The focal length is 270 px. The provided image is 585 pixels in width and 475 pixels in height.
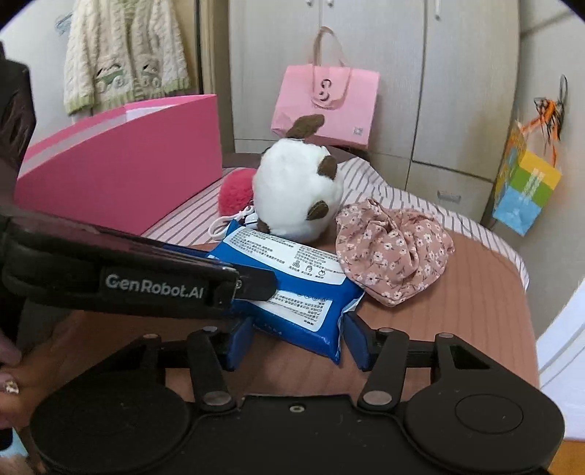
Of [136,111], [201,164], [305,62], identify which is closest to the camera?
[201,164]

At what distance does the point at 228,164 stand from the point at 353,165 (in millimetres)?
206

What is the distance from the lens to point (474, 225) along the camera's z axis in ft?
0.87

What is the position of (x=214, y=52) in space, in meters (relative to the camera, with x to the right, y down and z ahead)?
(-0.359, -0.912, 0.908)

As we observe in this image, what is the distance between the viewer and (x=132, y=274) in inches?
2.45

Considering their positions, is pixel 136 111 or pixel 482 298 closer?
pixel 482 298

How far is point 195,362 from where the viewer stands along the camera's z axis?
0.07 metres

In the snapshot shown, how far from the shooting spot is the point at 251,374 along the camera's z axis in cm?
13.7

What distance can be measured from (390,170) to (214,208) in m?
0.82

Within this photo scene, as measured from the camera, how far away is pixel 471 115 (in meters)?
0.68

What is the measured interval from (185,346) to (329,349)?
77 millimetres

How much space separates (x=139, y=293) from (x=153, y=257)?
1.1 cm

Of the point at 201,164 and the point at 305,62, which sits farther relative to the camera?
the point at 305,62

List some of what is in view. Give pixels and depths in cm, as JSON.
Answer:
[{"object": "plush", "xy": [298, 192], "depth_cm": 18.6}]

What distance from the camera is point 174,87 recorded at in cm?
89.2

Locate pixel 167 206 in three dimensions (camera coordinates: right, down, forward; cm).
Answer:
(-13.3, -5.4, 25.8)

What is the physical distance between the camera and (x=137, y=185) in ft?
0.69

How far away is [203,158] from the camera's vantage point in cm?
28.8
